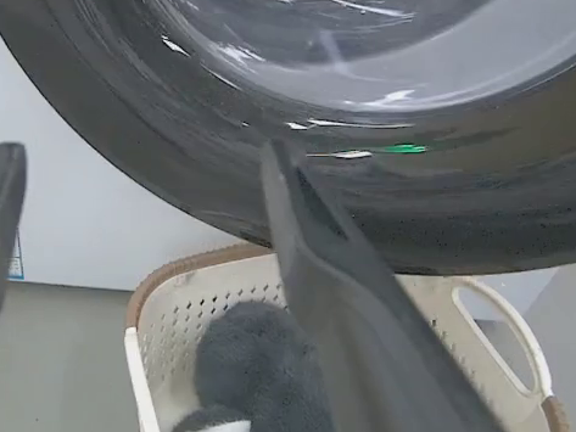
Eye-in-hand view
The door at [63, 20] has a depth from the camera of 36.9 cm.
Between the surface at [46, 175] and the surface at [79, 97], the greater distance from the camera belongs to the surface at [46, 175].
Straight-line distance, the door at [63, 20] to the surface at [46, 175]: 18.0 cm.
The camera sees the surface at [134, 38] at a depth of 40.0 cm.
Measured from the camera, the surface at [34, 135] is 47.1 cm away.
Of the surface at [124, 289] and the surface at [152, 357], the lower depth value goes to the surface at [152, 357].
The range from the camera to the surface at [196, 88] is 42.7 cm.
